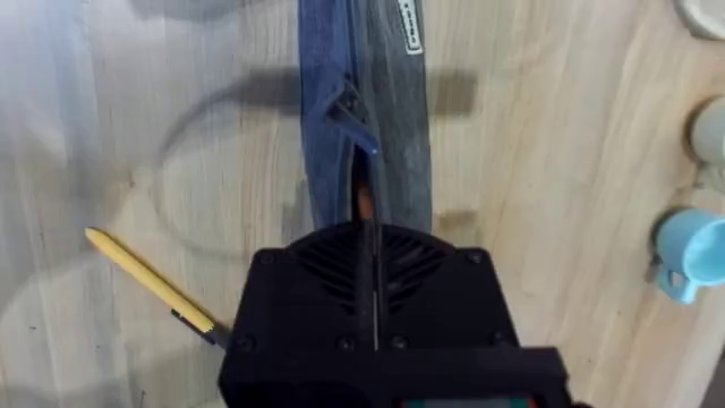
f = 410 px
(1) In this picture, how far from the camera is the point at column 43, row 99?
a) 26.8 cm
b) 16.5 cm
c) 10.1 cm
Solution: a
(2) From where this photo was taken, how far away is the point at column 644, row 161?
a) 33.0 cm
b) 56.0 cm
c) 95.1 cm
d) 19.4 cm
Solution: a
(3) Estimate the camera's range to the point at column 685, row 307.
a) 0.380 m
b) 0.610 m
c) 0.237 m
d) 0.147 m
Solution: a
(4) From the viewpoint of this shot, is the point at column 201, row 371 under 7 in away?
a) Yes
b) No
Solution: b
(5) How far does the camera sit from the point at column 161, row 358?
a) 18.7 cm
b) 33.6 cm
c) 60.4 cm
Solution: b
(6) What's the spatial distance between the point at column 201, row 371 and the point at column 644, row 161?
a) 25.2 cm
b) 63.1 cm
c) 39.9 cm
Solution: c
